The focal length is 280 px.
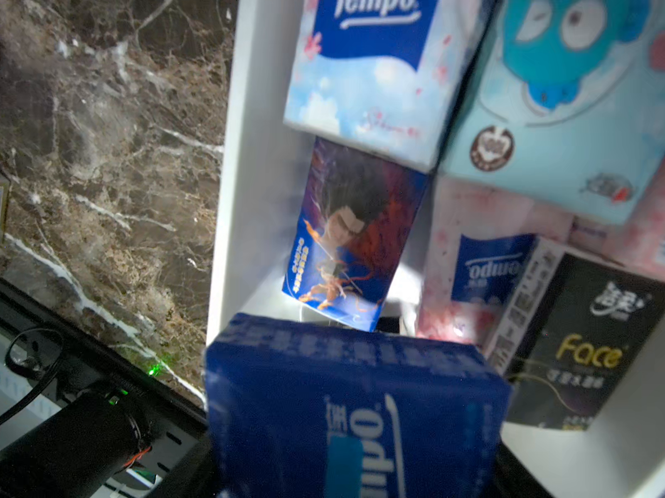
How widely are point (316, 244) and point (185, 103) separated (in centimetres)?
11.6

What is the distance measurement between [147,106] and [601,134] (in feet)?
0.700

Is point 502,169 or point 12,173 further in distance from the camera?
point 12,173

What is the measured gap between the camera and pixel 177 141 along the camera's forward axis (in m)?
0.175

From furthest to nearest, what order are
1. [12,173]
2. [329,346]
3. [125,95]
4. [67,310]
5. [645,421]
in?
1. [67,310]
2. [12,173]
3. [125,95]
4. [645,421]
5. [329,346]

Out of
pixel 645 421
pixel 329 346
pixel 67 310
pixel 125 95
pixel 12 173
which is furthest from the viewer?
pixel 67 310

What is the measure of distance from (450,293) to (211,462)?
9.5cm

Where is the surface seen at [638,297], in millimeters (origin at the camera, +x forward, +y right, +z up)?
(81, 94, -14)

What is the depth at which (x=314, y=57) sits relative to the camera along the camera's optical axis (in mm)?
83

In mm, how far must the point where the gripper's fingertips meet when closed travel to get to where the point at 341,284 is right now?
49

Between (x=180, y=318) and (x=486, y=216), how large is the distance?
0.210m

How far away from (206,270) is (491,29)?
0.187 metres

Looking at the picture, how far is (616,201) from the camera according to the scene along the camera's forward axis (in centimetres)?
7.0

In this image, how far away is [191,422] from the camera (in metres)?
0.233

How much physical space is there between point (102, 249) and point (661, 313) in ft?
0.995

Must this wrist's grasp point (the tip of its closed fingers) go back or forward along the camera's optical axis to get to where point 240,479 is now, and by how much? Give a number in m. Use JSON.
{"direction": "back", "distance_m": 0.030}

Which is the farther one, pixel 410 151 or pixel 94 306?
pixel 94 306

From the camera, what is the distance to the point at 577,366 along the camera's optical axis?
0.298 ft

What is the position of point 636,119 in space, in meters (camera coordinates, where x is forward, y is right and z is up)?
(0.065, 0.074, 0.029)

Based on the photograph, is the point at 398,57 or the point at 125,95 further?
the point at 125,95

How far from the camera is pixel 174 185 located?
183 mm

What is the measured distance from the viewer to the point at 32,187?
0.217m

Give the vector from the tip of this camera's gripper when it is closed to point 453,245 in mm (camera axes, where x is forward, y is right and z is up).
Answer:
(13, 42, 54)

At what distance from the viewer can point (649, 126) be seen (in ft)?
0.212

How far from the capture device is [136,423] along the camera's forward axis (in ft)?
0.784

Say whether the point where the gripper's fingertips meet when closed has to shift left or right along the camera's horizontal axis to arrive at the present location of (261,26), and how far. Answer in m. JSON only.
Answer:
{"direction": "left", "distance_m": 0.024}

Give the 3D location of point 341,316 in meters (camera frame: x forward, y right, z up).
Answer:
(0.131, 0.005, -0.030)
